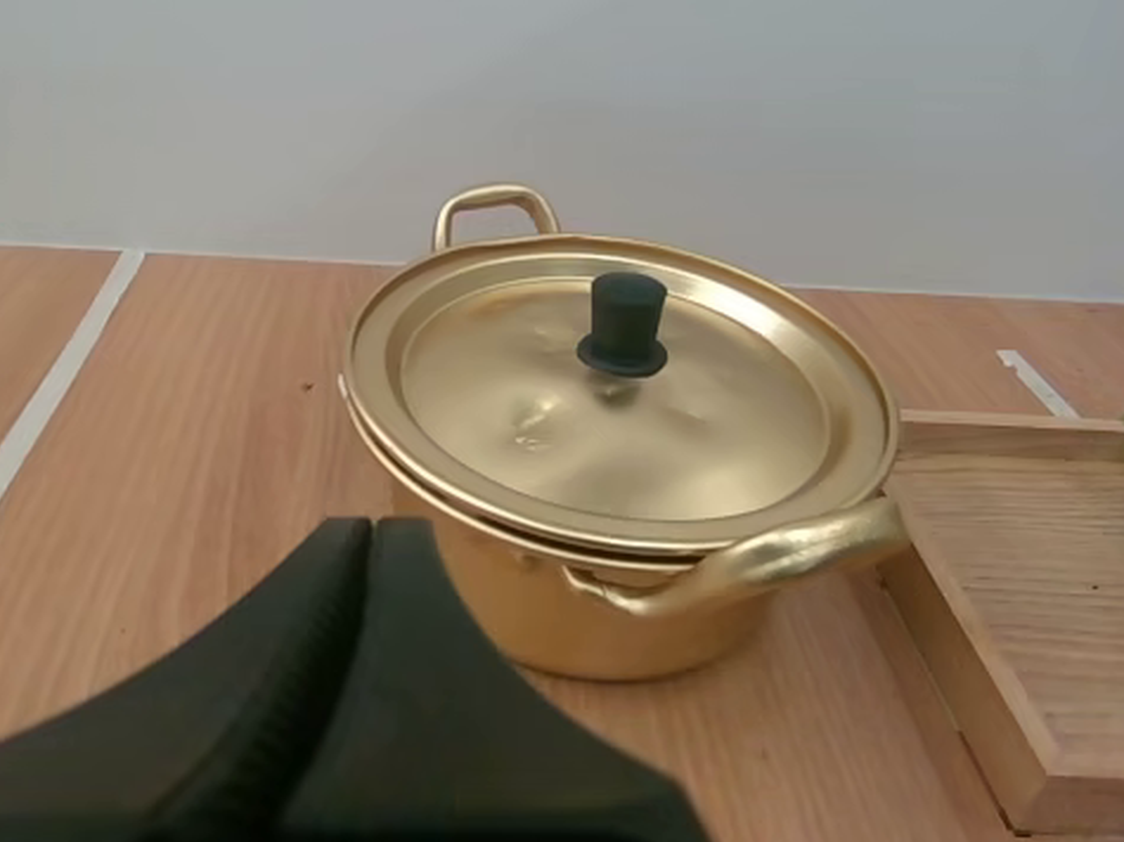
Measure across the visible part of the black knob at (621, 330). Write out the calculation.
True span ≈ 3.3 cm
Edges: (621, 270), (621, 379)
Span in the image = 379 - 270 = 109 px
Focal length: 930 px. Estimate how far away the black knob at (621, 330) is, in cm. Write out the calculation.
Depth = focal length × true span / span in the image = 930 × 3.3 / 109 = 28.2 cm
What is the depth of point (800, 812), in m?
0.241
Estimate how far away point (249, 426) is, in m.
0.367
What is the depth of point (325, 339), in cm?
42.8
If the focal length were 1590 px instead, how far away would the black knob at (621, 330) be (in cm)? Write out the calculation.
Depth = focal length × true span / span in the image = 1590 × 3.3 / 109 = 48.1 cm
